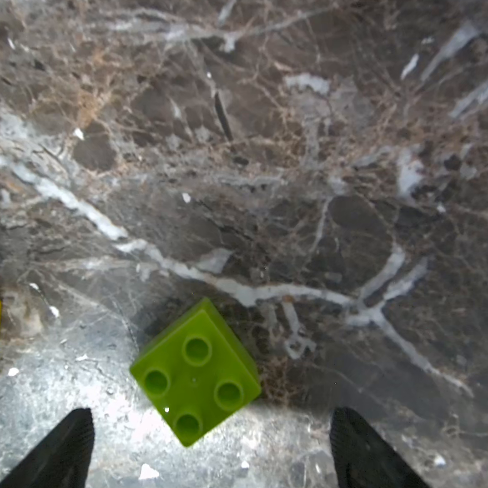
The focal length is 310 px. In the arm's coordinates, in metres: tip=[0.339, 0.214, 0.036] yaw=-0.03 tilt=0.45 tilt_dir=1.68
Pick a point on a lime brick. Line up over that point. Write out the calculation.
Lime brick: pixel (196, 373)
Where the gripper would land: (210, 416)
Offset right in the picture ~ -0.005 m
Offset up in the picture ~ 0.013 m
Picture right, in the arm's axes = (cos(yaw), sin(yaw)) = (cos(-0.03), sin(-0.03)) = (1.000, -0.030)
Picture up, in the arm's axes = (-sin(yaw), cos(yaw)) = (0.030, 1.000)
Move = offset right * picture right + offset up * picture up = -0.005 * (1.000, -0.030) + 0.013 * (0.030, 1.000) = (-0.005, 0.013) m
Goal = tip + move = (0.339, 0.214) + (-0.005, 0.013) = (0.334, 0.227) m
Length of the move = sqrt((-0.005)**2 + 0.013**2) = 0.014 m
Lined up before moving (within 0.02 m)? 0.014 < 0.02, so yes
